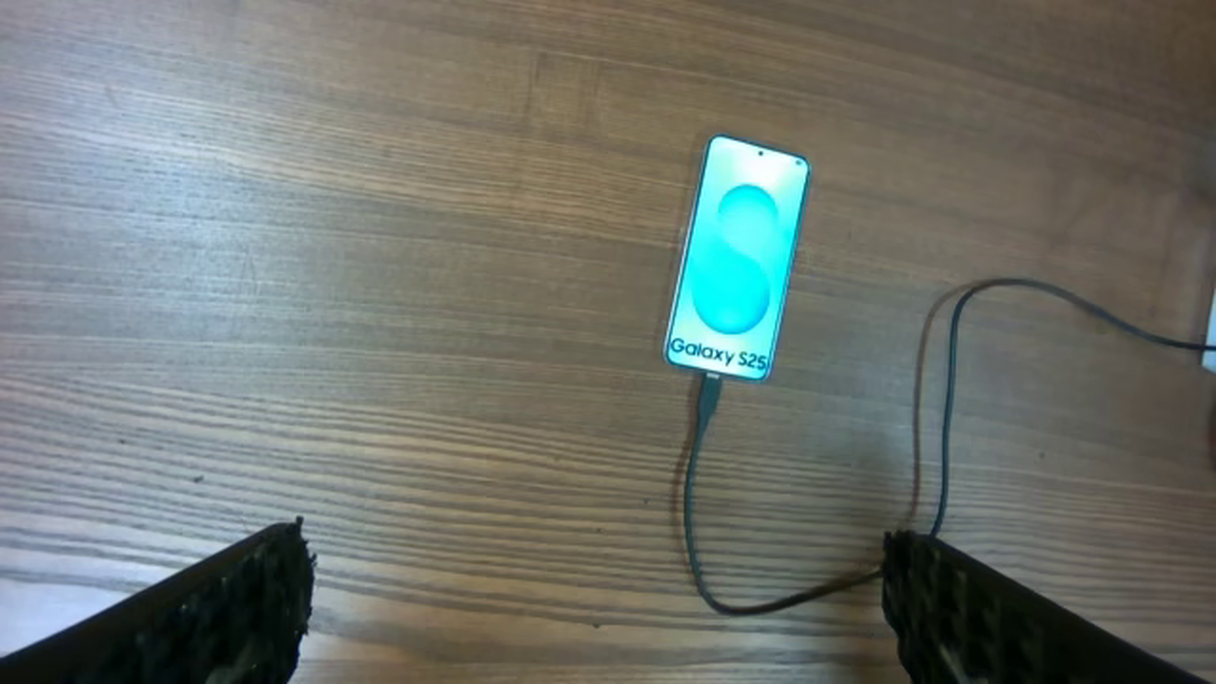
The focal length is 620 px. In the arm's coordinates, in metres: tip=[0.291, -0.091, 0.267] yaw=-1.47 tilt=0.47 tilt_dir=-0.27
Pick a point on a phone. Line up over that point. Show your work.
Phone: pixel (741, 244)
Where the gripper would land: (522, 389)
Gap right in the image ≈ 0.136 m
Gap up in the image ≈ 0.092 m
Image right, in the arm's axes = (cos(yaw), sin(yaw)) = (cos(-1.47), sin(-1.47)) = (0.101, -0.995)
Image up, in the arm's axes = (-sin(yaw), cos(yaw)) = (0.995, 0.101)
Move = gap right × image right + gap up × image up = 0.136 × (0.101, -0.995) + 0.092 × (0.995, 0.101) = (0.105, -0.126) m
Target = tip + move = (0.291, -0.091) + (0.105, -0.126) = (0.396, -0.217) m
Distance to move = √(0.105² + (-0.126)²) = 0.164 m
Already lined up (within 0.02 m)? 0.164 ≥ 0.02, so no
